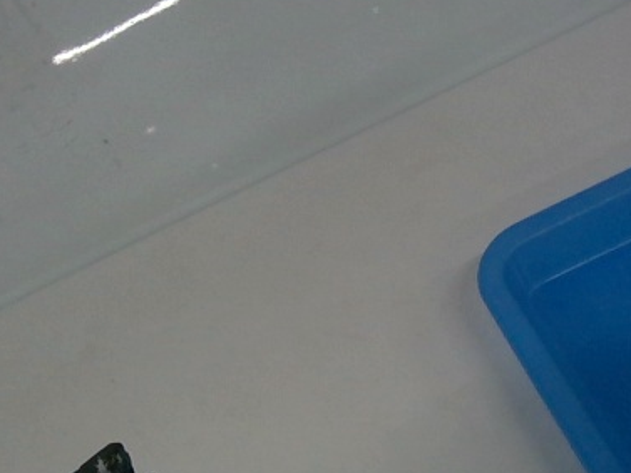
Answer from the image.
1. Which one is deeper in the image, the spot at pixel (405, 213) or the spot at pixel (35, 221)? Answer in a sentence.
Of the pair the spot at pixel (35, 221) and the spot at pixel (405, 213), the one farther out is the spot at pixel (35, 221).
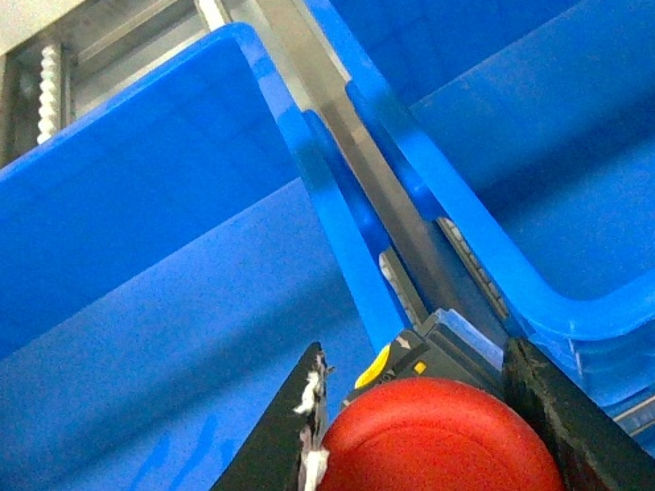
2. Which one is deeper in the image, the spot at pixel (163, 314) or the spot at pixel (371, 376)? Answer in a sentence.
Of the pair the spot at pixel (371, 376) and the spot at pixel (163, 314), the one farther out is the spot at pixel (163, 314).
